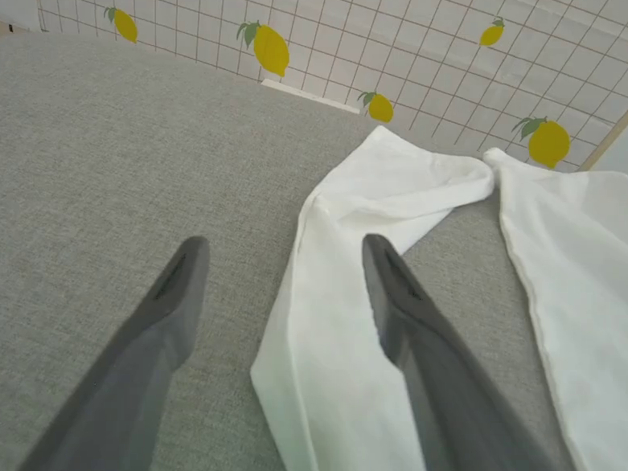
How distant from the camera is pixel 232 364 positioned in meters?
0.15

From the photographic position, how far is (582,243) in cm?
25.2

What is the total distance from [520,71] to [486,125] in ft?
0.38

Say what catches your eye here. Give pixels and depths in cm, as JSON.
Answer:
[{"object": "lemon-patterned grid panel", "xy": [400, 10], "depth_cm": 71.8}, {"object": "sleeve", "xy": [337, 332], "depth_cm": 17.3}]

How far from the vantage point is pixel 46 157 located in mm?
204

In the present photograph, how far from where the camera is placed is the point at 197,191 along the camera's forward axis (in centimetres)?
21.3

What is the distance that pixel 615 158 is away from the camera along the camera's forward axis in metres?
1.01

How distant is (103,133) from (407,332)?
22.6cm

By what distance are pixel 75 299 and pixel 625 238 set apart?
315 mm

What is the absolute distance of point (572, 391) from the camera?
0.18 meters

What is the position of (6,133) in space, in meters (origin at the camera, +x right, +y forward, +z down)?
(-0.182, 0.210, -0.060)

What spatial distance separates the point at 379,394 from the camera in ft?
0.52

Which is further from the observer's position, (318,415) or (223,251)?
(223,251)

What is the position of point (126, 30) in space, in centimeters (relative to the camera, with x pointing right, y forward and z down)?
(-42.1, 82.7, -46.5)

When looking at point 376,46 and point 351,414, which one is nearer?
point 351,414

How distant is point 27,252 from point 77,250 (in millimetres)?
20

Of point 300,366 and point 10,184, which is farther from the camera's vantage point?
point 10,184

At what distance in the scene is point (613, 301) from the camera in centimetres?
23.5
